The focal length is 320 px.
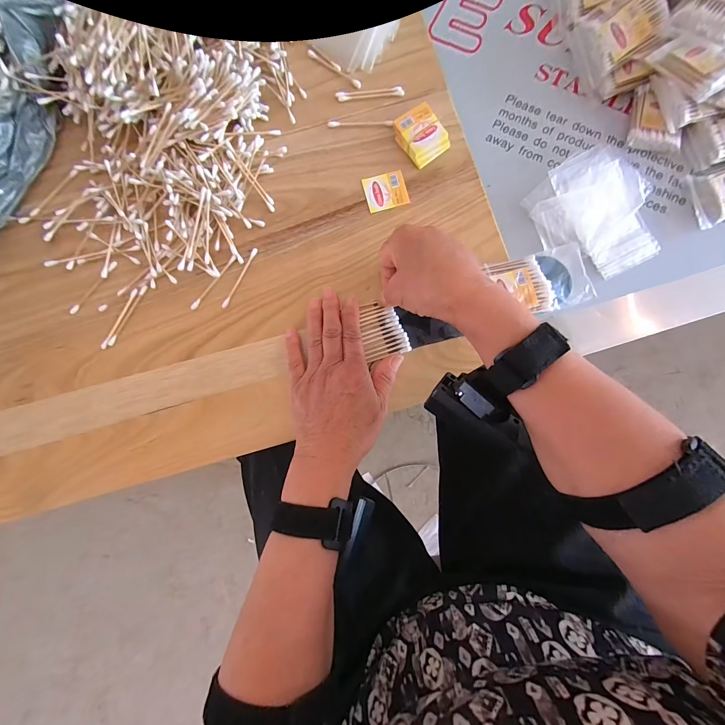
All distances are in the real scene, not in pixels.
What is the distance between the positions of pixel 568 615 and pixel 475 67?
0.59m

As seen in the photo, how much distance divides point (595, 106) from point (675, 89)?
0.238 ft

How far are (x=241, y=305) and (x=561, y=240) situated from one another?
36.4cm

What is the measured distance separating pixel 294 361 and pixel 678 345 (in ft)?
3.25

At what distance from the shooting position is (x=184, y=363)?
13.13 inches

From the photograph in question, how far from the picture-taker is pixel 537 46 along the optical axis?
0.41 m

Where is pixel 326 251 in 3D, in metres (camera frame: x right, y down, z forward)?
(-0.038, -0.116, 0.339)

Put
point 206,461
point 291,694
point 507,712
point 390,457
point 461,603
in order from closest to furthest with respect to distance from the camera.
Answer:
point 507,712
point 291,694
point 461,603
point 206,461
point 390,457

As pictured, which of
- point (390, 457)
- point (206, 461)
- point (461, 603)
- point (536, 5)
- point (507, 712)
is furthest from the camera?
point (390, 457)

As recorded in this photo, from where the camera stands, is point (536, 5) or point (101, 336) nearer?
point (101, 336)

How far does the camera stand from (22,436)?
0.33 meters

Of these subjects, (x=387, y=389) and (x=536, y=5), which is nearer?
(x=387, y=389)

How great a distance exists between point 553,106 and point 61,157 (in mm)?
578

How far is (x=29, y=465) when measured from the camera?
33.0 cm

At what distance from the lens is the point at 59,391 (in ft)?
1.10

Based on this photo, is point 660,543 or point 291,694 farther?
point 291,694

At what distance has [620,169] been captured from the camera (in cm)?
36.6

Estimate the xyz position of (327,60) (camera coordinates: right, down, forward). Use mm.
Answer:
(-39, -332, 354)

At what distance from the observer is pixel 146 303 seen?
33.9 cm

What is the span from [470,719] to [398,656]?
0.377ft

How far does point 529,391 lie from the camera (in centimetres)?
21.1

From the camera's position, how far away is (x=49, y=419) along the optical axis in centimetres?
33.5

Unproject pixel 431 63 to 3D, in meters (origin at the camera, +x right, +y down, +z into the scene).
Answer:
(0.076, -0.328, 0.353)
